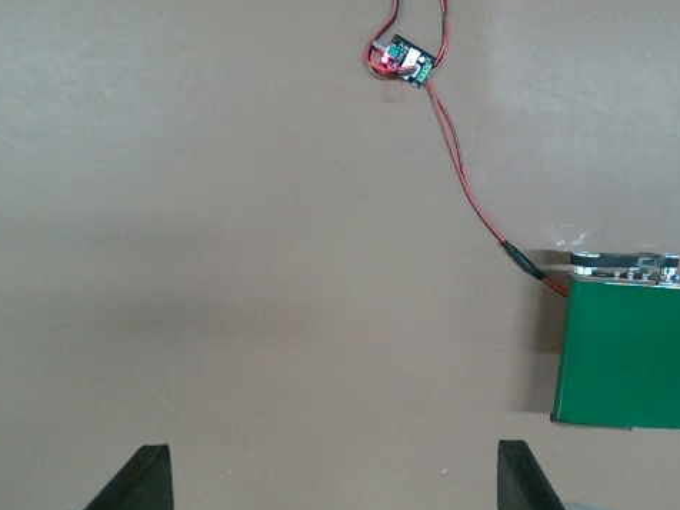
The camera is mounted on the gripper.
(1) Depth reading at the small circuit board at 405,59 (centimeters)?
Solution: Roughly 55.4 centimeters.
(2) Check: the surface at 22,325 nearer than 50 centimeters to camera?
Solution: No.
(3) What's the depth of the surface at 636,179 in this frame (centimeters)?
Solution: Roughly 57.2 centimeters.
(4) From the camera, how far is the surface at 622,342 (centimeters)?
Solution: Roughly 53.5 centimeters.
(5) Camera-to-surface at 450,42 range (centimeters)?
Solution: Roughly 55.9 centimeters.
(6) Tell me the distance between the camera and the surface at 459,355. In centimeters, please.
Solution: Roughly 61.8 centimeters.
